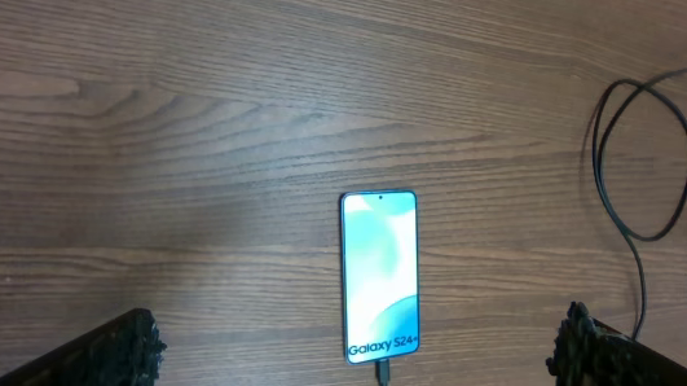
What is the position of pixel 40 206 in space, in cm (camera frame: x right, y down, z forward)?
(-22.0, 1.0, 31.4)

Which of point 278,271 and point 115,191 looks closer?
point 115,191

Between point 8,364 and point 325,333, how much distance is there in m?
0.236

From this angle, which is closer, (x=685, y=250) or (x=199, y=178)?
(x=199, y=178)

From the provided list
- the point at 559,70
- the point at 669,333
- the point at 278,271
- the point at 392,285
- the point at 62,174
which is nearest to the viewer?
the point at 62,174

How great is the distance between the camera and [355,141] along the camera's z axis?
1.277 feet

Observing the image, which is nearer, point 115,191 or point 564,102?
point 115,191

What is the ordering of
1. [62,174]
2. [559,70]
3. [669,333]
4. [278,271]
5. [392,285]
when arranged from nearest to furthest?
[62,174] → [278,271] → [392,285] → [559,70] → [669,333]

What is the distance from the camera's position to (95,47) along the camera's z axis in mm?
321

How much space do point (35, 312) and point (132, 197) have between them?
0.344ft

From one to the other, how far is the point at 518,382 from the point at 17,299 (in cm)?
47.6

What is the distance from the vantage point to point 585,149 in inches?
18.95

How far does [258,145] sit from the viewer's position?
36.1 cm

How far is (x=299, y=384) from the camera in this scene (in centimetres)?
38.2

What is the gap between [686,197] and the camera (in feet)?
1.785

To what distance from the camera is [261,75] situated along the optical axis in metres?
0.360

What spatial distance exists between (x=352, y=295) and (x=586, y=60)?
0.386 meters

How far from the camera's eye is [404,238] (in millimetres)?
399

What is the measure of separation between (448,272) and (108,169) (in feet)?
1.048

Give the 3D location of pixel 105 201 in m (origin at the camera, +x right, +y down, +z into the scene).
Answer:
(-0.181, 0.006, 0.327)

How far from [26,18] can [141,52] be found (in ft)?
0.247

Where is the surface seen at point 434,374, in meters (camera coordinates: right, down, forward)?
(0.093, 0.185, 0.427)

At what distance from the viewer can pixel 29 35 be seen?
30.8 centimetres
